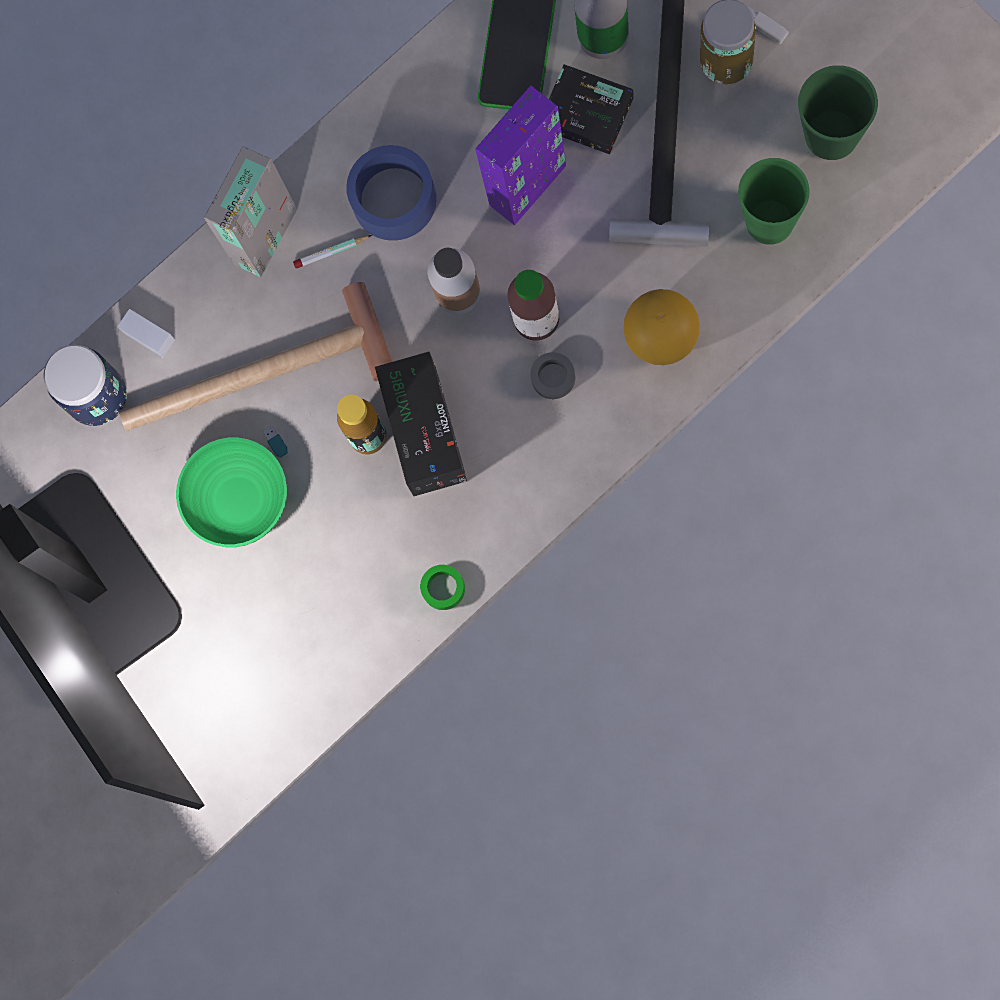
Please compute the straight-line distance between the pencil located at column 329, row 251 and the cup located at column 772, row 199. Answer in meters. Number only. 0.50
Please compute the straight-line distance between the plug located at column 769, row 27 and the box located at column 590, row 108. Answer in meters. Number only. 0.23
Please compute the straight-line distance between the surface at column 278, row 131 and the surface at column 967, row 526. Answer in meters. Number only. 1.22
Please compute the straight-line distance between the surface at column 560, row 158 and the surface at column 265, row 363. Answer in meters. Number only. 0.40
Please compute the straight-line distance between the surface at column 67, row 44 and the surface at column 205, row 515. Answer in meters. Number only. 1.35
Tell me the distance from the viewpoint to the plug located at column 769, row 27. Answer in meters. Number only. 2.53
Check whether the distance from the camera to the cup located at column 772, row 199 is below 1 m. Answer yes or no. no
